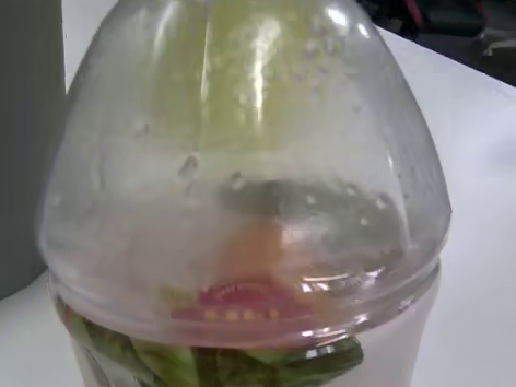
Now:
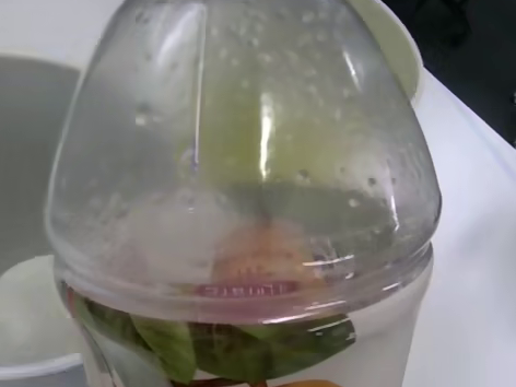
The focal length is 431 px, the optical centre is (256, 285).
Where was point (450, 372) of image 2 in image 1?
out of view
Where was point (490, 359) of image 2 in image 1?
out of view
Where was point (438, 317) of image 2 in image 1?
[495, 222]
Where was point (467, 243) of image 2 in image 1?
[502, 156]
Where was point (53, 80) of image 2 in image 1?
out of view
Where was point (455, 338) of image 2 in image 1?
out of view
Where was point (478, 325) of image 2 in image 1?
out of view
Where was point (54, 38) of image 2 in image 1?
out of view
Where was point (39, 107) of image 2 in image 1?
out of view
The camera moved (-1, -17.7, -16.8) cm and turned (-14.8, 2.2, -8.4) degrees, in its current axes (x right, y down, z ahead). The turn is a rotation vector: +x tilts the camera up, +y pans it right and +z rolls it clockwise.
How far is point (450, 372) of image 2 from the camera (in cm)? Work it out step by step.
Same point in image 1: out of view, so can't triangulate
Estimated depth ≈ 54.0 cm
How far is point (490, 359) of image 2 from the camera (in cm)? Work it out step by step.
Same point in image 1: out of view, so can't triangulate
Estimated depth ≈ 56.6 cm
